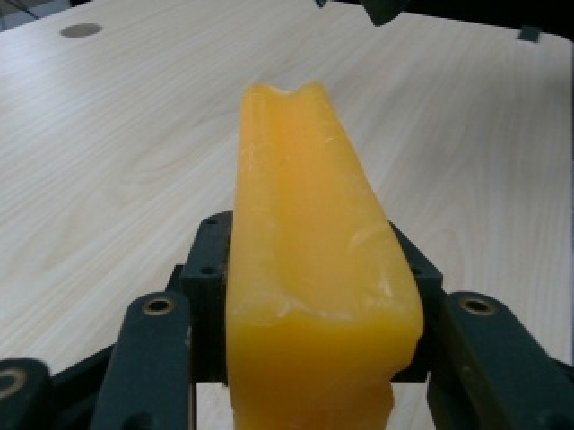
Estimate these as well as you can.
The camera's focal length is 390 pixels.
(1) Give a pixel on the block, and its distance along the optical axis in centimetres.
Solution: (x=313, y=269), 7.2 cm
